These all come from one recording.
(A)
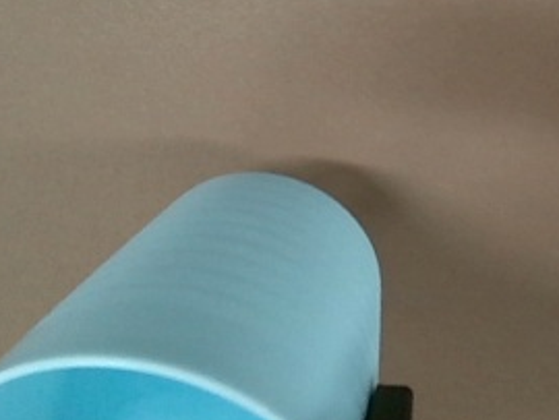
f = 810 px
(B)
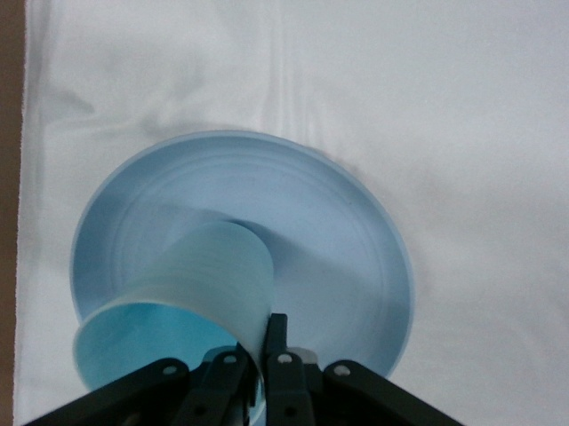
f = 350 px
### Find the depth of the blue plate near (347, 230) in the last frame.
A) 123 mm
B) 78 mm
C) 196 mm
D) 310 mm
C)

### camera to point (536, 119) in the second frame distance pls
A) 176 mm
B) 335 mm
A)

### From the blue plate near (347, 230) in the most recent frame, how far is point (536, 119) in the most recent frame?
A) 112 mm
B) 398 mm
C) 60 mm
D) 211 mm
A)

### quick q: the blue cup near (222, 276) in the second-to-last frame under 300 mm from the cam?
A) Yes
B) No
A)

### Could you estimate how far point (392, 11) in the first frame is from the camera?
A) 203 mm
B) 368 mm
A)

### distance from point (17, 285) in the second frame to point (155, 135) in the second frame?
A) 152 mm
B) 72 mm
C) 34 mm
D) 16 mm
A)

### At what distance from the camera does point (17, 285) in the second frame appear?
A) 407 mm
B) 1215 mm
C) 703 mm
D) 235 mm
D)

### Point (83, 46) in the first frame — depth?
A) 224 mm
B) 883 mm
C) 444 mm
A)

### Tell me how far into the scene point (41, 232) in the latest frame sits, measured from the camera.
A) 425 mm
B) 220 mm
B)

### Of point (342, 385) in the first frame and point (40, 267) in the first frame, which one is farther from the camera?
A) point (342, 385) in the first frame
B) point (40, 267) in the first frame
B)

